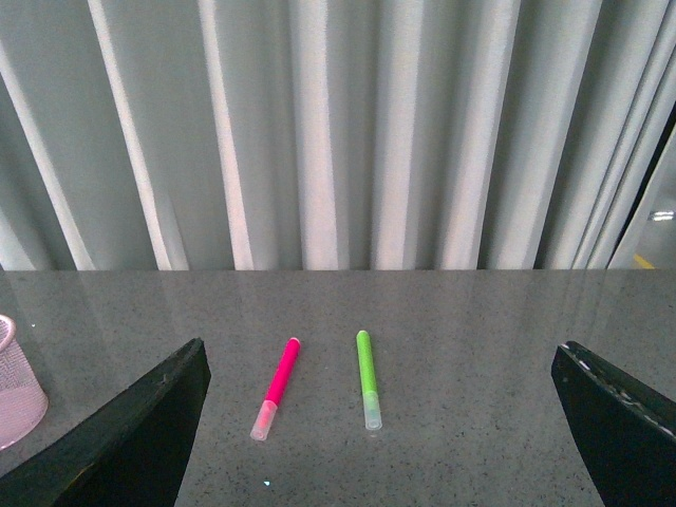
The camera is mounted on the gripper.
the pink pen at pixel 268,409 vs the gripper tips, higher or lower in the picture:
lower
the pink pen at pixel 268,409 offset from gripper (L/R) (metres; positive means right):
-0.077
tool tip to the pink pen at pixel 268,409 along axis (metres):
0.207
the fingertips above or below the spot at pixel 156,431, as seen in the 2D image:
above
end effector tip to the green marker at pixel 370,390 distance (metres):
0.353
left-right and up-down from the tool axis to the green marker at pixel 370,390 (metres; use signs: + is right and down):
(0.024, 0.265)
